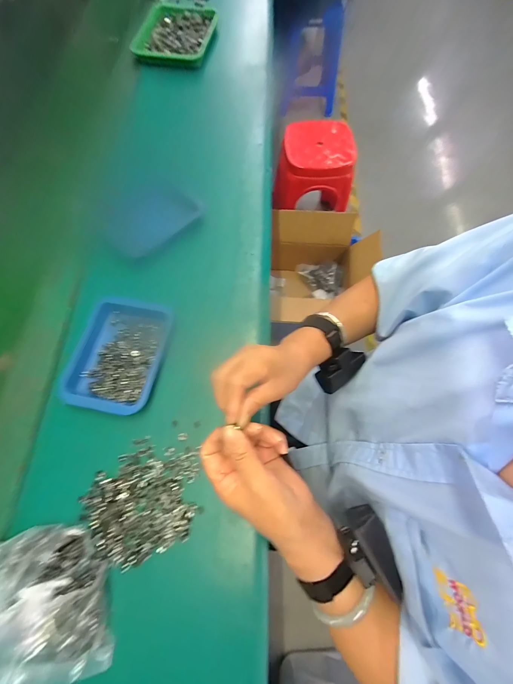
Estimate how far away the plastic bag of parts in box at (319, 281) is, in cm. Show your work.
Opposite edges: (296, 270), (343, 271)
Real size ≈ 20.9 cm
Apparent size = √((343 − 296)² + (271 − 270)²) = 47 px
Focal length ≈ 270 px
Distance from the camera = focal length × real size / apparent size = 270 × 20.9 / 47 = 120.1 cm
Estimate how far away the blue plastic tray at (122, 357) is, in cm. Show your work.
Opposite edges: (137, 301), (97, 411)
Real size ≈ 16.4 cm
Apparent size = √((137 − 97)² + (411 − 301)²) = 117 px
Distance from the camera = focal length × real size / apparent size = 270 × 16.4 / 117 = 37.8 cm
